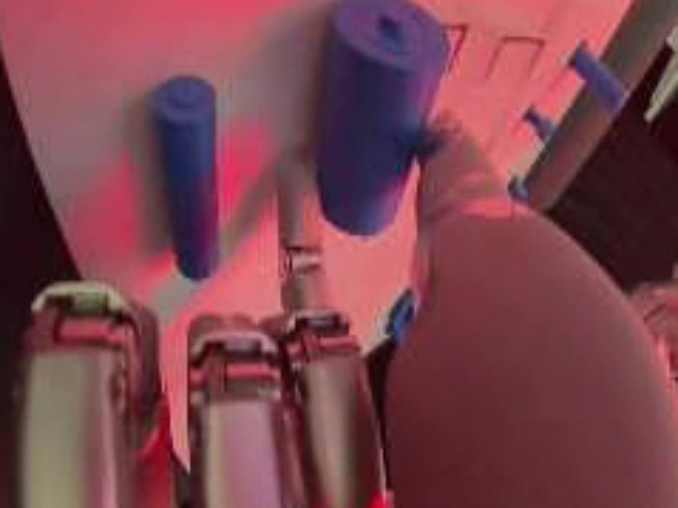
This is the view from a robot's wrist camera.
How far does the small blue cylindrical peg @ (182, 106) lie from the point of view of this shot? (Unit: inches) Roughly 3 inches
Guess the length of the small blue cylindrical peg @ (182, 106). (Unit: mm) Roughly 47 millimeters
